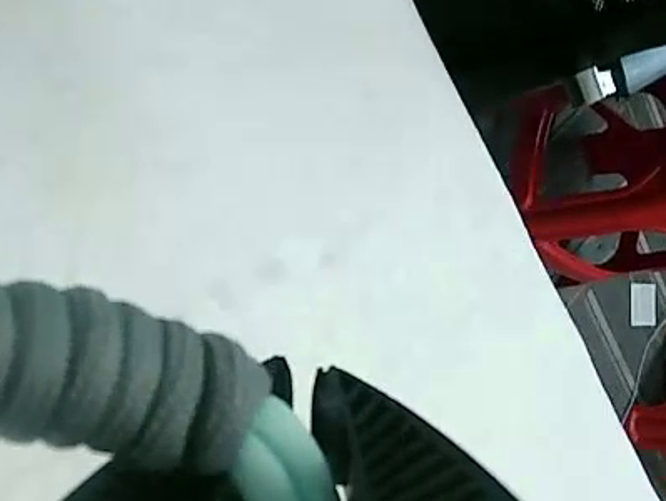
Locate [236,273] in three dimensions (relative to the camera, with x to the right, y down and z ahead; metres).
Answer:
(-0.044, 0.010, 0.345)

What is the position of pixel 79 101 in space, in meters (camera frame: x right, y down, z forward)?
(-0.102, -0.060, 0.303)

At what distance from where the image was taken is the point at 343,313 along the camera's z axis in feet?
1.261

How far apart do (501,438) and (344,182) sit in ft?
0.627

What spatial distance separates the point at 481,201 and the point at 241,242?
0.574ft

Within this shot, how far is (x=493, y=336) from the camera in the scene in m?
0.460

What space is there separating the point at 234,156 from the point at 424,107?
0.133 m

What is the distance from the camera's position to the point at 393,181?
0.411 metres

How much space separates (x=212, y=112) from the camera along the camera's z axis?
0.343 metres

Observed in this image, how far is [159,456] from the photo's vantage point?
101mm

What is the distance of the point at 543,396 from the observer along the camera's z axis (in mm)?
489

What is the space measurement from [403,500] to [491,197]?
0.381 metres

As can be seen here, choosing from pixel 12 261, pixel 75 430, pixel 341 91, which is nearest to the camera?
pixel 75 430

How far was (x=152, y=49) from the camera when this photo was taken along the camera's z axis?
326 mm

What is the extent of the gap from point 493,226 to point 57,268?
0.268m

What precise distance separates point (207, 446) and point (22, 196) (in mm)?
215

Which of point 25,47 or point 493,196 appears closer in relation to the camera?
point 25,47

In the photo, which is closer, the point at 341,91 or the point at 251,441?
the point at 251,441

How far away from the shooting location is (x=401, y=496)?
0.102m

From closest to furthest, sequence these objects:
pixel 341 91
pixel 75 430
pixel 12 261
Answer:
pixel 75 430 → pixel 12 261 → pixel 341 91

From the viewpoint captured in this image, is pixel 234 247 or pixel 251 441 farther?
pixel 234 247

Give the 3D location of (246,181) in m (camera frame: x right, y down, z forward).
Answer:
(-0.040, -0.032, 0.351)

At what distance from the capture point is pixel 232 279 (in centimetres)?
34.4
